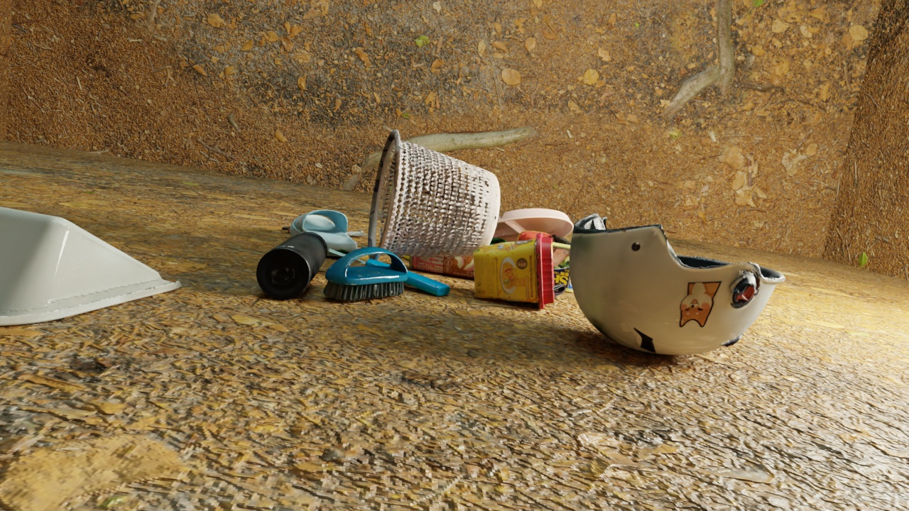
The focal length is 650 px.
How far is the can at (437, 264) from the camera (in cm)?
120.1
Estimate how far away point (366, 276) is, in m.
0.887
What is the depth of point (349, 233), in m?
1.470
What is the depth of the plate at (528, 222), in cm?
136.3
